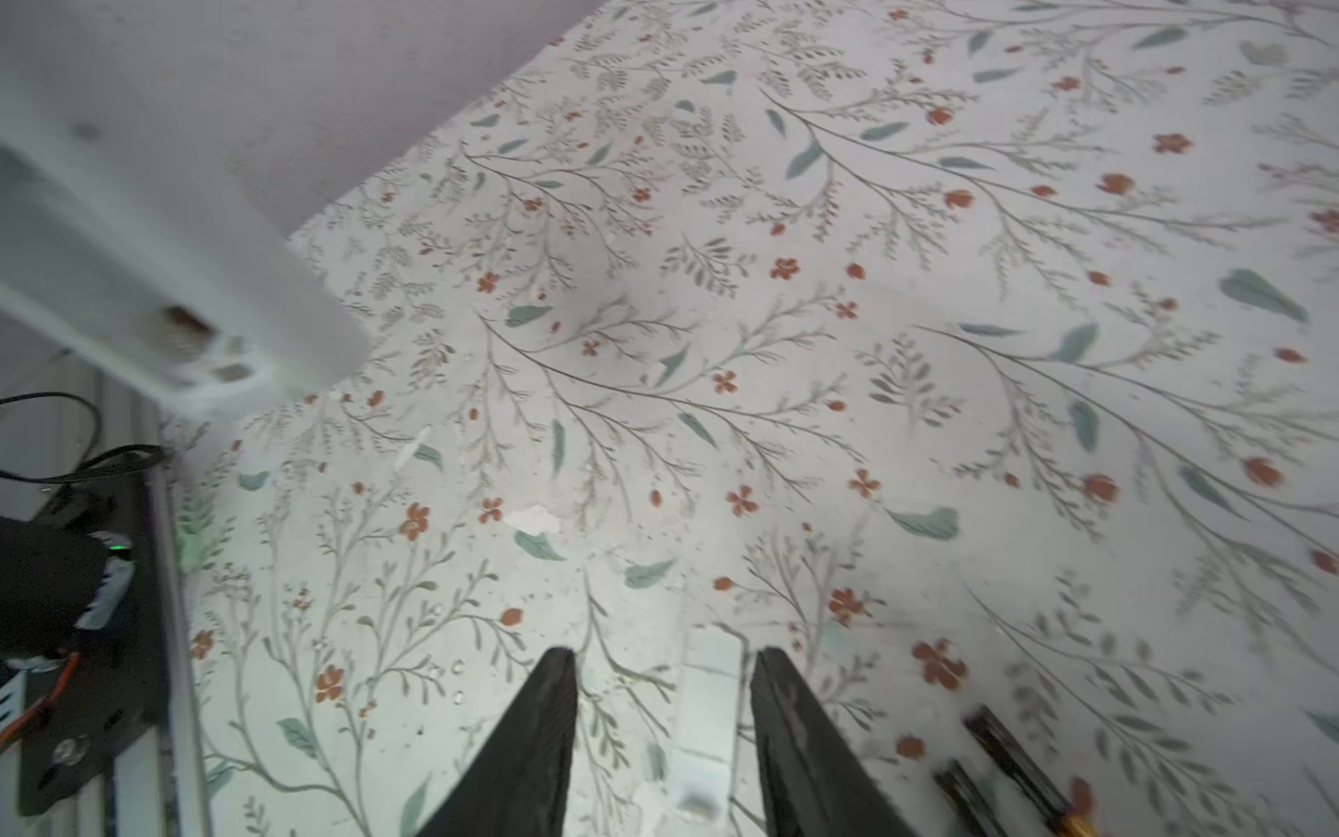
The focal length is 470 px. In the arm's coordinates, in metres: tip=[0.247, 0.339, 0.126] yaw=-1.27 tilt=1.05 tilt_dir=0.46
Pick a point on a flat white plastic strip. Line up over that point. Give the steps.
Flat white plastic strip: pixel (706, 710)
Going straight down, the gripper lands at: (731, 697)
Error right in the image ≈ -0.011 m
Error up in the image ≈ -0.004 m
Image right, in the arm's axes = (cos(yaw), sin(yaw)) = (cos(-1.27), sin(-1.27)) = (0.296, -0.955)
Image up, in the arm's axes = (-sin(yaw), cos(yaw)) = (0.955, 0.296)
Move = error right × image right + error up × image up = -0.011 × (0.296, -0.955) + (-0.004) × (0.955, 0.296) = (-0.007, 0.009) m
Goal = tip + move = (0.247, 0.339) + (-0.007, 0.009) = (0.240, 0.348) m
Length of the move = √((-0.007)² + 0.009²) = 0.011 m
Already lined up (within 0.02 m)? 0.011 < 0.02, so yes
